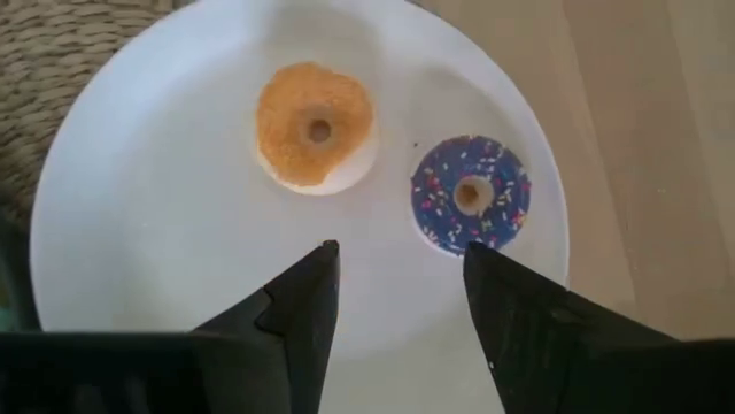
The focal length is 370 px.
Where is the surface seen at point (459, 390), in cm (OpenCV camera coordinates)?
(3.6, 7.4, 14.8)

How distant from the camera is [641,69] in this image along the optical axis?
17.2 cm

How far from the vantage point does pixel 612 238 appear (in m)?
0.17

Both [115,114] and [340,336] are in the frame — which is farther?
[340,336]

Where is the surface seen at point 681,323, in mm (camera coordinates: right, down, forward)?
(146, 55, 173)

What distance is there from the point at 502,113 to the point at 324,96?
67 millimetres

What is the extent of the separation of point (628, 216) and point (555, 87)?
2.70 inches

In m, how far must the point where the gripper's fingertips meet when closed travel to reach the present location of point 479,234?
0.04

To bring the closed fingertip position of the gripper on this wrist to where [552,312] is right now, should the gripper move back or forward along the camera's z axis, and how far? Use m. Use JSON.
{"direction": "back", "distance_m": 0.041}

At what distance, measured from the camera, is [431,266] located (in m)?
0.15

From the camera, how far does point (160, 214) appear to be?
14.6 cm

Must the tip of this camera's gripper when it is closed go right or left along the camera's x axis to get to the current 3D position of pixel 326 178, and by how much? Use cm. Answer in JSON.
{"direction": "left", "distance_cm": 2.6}

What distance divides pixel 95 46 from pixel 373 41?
114mm

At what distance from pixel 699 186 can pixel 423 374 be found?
6.13 inches

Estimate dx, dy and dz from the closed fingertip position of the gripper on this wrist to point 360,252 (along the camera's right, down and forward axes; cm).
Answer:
(-1.4, 0.1, 4.5)

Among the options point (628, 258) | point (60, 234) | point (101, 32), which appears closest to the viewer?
point (60, 234)

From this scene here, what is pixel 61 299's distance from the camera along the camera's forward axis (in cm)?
12.9

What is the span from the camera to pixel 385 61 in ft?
0.47

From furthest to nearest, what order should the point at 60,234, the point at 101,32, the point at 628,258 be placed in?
the point at 628,258, the point at 101,32, the point at 60,234

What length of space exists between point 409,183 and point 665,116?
0.13 m

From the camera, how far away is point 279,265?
152 millimetres

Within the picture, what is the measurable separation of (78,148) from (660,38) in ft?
0.81

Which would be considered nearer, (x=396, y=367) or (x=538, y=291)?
(x=538, y=291)

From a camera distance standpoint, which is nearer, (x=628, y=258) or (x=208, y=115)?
(x=208, y=115)

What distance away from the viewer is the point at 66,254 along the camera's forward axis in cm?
13.0

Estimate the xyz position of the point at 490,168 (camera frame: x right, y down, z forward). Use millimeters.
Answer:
(46, -14, 139)

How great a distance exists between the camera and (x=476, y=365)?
0.15 metres
